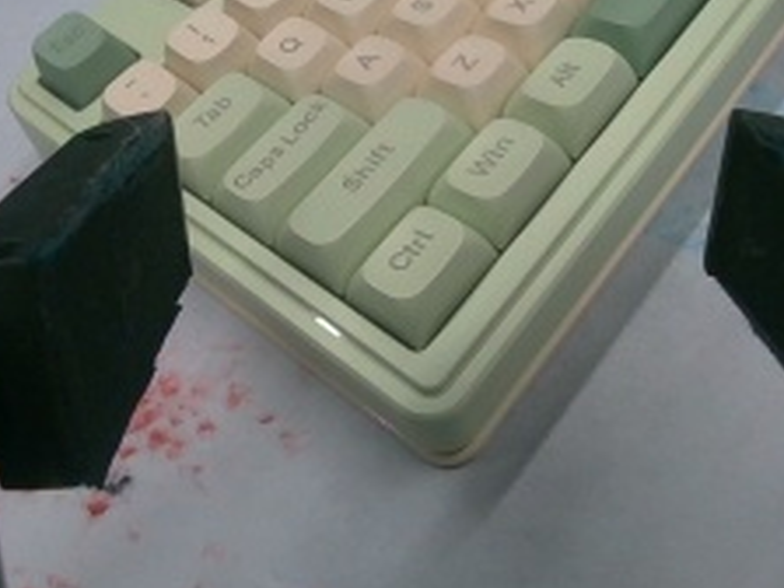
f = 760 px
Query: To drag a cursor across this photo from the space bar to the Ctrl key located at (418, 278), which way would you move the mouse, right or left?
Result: left
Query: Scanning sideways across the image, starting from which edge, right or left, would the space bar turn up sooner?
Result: right
